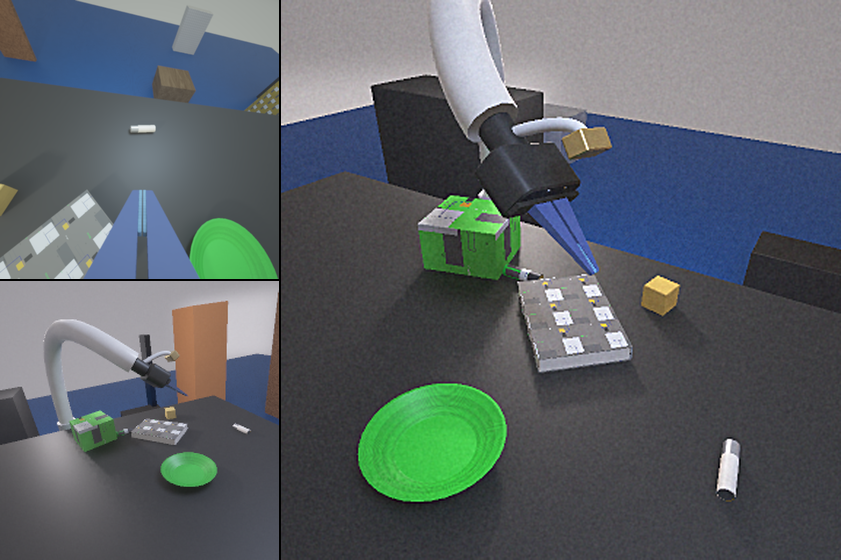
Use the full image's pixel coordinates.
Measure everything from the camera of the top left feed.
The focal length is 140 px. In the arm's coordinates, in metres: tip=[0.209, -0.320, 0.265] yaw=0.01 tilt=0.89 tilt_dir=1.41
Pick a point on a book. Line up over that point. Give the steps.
Book: at (60, 244)
Spot straight below the gripper: (124, 210)
Offset right in the image ≈ -0.089 m
Offset up in the image ≈ -0.049 m
Image right, in the arm's axes = (cos(yaw), sin(yaw)) = (cos(0.01), sin(0.01)) = (1.000, 0.010)
Image up, in the arm's axes = (-sin(yaw), cos(yaw)) = (-0.010, 1.000)
Move = offset right × image right + offset up × image up = -0.089 × (1.000, 0.010) + (-0.049) × (-0.010, 1.000) = (-0.089, -0.050) m
Target = tip + move = (0.209, -0.320) + (-0.089, -0.050) = (0.120, -0.370) m
Distance to move = √((-0.089)² + (-0.050)²) = 0.102 m
Already lined up (within 0.02 m)? 0.102 ≥ 0.02, so no
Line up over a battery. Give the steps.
Battery: at (142, 128)
Spot straight below the gripper: (124, 210)
Offset right in the image ≈ 0.031 m
Offset up in the image ≈ 0.187 m
Image right, in the arm's axes = (cos(yaw), sin(yaw)) = (cos(0.01), sin(0.01)) = (1.000, 0.010)
Image up, in the arm's axes = (-sin(yaw), cos(yaw)) = (-0.010, 1.000)
Move = offset right × image right + offset up × image up = 0.031 × (1.000, 0.010) + 0.187 × (-0.010, 1.000) = (0.029, 0.187) m
Target = tip + move = (0.209, -0.320) + (0.029, 0.187) = (0.238, -0.133) m
Distance to move = √(0.029² + 0.187²) = 0.189 m
Already lined up (within 0.02 m)? 0.189 ≥ 0.02, so no
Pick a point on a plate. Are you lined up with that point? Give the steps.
Plate: at (228, 252)
Spot straight below the gripper: (124, 210)
Offset right in the image ≈ 0.196 m
Offset up in the image ≈ -0.061 m
Image right, in the arm's axes = (cos(yaw), sin(yaw)) = (cos(0.01), sin(0.01)) = (1.000, 0.010)
Image up, in the arm's axes = (-sin(yaw), cos(yaw)) = (-0.010, 1.000)
Move = offset right × image right + offset up × image up = 0.196 × (1.000, 0.010) + (-0.061) × (-0.010, 1.000) = (0.197, -0.059) m
Target = tip + move = (0.209, -0.320) + (0.197, -0.059) = (0.406, -0.379) m
Distance to move = √(0.197² + (-0.059)²) = 0.206 m
Lined up (within 0.02 m)? 0.206 ≥ 0.02, so no
